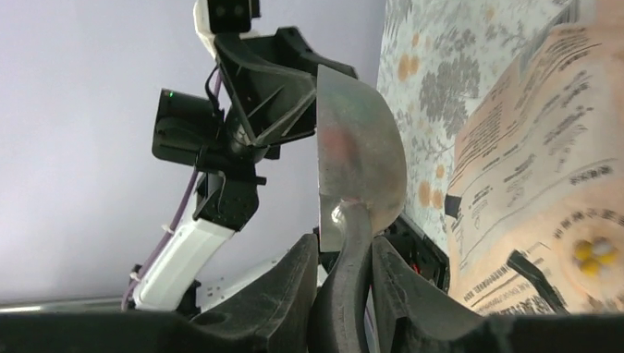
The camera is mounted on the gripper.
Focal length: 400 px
Q: Of the surface at (214, 115) and the surface at (568, 80), which one is farther from the camera?
A: the surface at (214, 115)
Q: Need depth of the surface at (465, 251) from the camera.
A: 29.6 cm
Q: Looking at this photo, what's the depth of the surface at (409, 235)?
A: 60.7 cm
